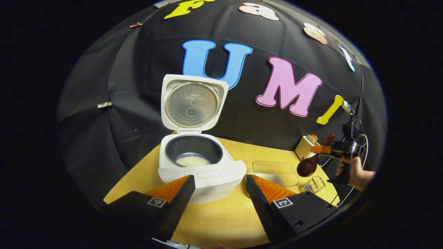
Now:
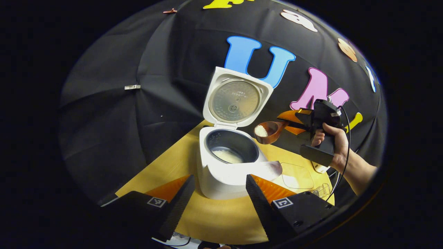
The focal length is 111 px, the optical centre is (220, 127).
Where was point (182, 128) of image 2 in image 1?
[156, 140]
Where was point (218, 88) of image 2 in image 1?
[171, 94]
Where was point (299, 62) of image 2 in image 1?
[258, 54]
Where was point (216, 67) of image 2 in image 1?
[166, 75]
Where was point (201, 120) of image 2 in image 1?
hidden
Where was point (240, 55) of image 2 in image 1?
[195, 58]
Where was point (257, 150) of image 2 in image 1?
[221, 151]
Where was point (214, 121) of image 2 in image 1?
[175, 128]
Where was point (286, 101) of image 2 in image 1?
[251, 97]
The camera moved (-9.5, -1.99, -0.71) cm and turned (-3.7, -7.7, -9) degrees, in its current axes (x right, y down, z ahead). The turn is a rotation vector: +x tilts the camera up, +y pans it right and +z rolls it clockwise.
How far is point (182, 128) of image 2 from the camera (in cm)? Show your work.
Match in image 1: (156, 140)
Lens distortion: too large to triangulate
Depth by eye ≈ 82.8 cm
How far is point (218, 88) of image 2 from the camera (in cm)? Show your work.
Match in image 1: (171, 94)
Lens distortion: too large to triangulate
Depth by eye ≈ 35.8 cm
